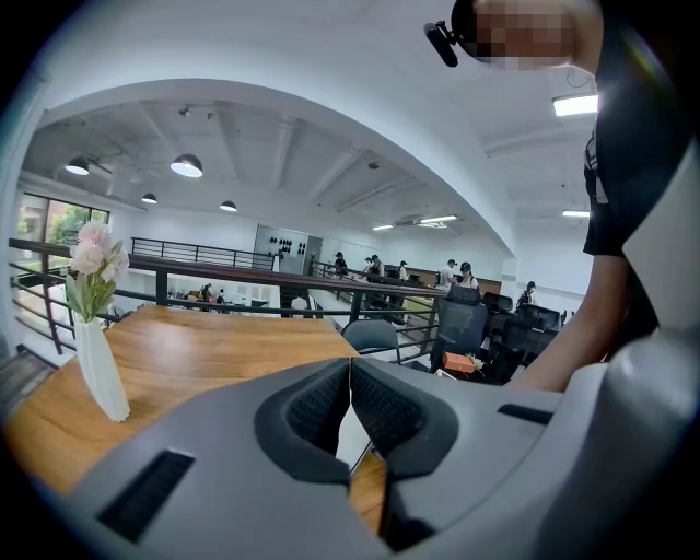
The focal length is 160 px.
Prompt: Please estimate how far pixel <260, 229> lies from pixel <263, 198>. I need it in m. Leave out the unit.
Response: 1.23

Prompt: Which is nearer to us in this shot, pixel <341, 177> or pixel <435, 315>?
Response: pixel <435, 315>

Prompt: Need depth of pixel <263, 198> from the camera. I need it in m. Leave out the unit.
Response: 5.72

